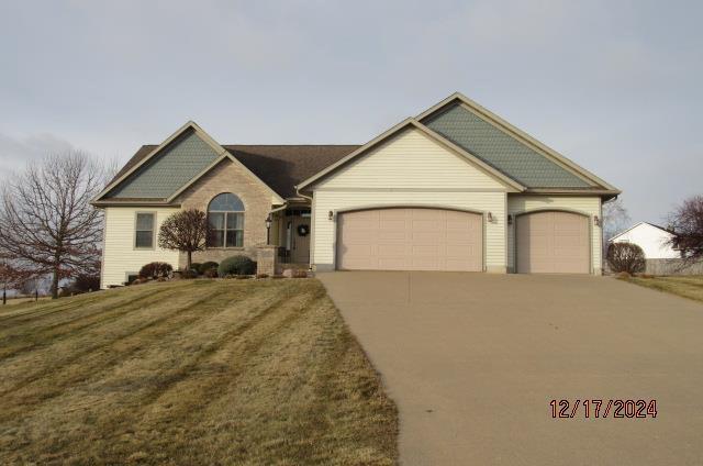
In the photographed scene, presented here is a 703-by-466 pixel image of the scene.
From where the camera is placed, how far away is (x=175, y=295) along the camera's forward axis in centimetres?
1491

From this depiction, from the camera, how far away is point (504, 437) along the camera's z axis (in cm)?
543

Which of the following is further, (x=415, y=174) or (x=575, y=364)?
(x=415, y=174)

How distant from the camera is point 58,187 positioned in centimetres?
3081

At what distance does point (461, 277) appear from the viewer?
57.0 ft

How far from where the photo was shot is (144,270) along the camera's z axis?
2178 cm

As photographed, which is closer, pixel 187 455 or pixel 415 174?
pixel 187 455

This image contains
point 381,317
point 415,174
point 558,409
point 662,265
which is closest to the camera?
point 558,409

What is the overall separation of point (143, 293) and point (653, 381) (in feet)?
42.0

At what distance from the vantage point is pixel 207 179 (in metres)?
22.1

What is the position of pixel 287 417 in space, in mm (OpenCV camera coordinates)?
(-697, 1996, 6020)

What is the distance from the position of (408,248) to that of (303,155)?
9.09m

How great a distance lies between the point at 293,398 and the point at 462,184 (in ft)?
45.9

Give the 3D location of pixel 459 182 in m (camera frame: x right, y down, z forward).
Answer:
(3.77, -1.74, 19.33)

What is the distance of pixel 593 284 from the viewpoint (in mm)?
16641

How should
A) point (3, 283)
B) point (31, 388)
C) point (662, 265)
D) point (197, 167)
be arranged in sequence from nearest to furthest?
point (31, 388) → point (197, 167) → point (3, 283) → point (662, 265)

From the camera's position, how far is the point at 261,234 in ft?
71.4

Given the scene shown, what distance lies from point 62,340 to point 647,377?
32.7 feet

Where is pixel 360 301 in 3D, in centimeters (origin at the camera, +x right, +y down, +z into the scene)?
(22, 164, 1322)

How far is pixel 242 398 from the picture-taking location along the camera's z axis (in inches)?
263

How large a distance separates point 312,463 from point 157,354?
5017mm

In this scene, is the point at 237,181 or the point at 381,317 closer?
the point at 381,317

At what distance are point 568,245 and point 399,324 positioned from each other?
1168 centimetres
